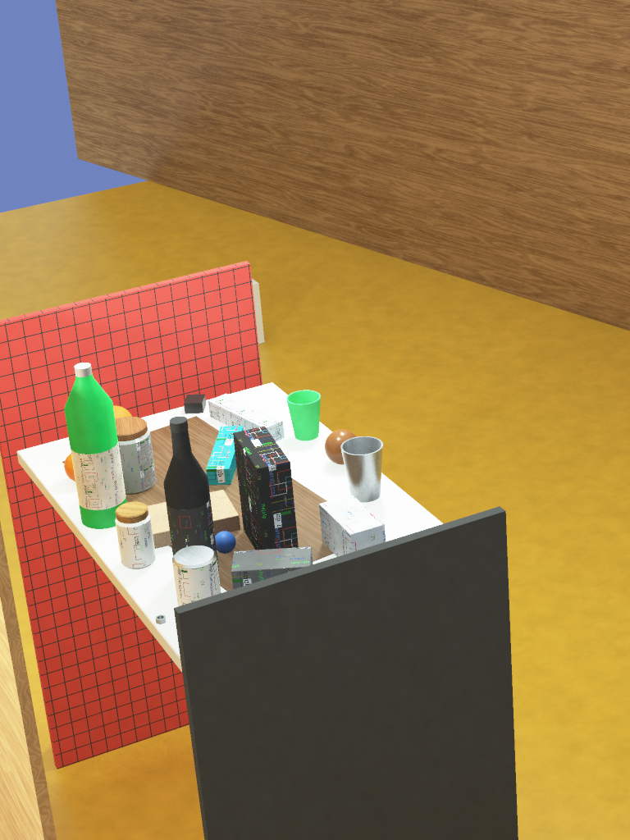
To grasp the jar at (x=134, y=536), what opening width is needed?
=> The span of the jar at (x=134, y=536) from edge to edge is 0.06m.
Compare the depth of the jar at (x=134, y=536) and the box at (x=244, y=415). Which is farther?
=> Out of the jar at (x=134, y=536) and the box at (x=244, y=415), the one further from the camera is the box.
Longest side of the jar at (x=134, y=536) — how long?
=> End to end, the jar at (x=134, y=536) spans about 0.12m.
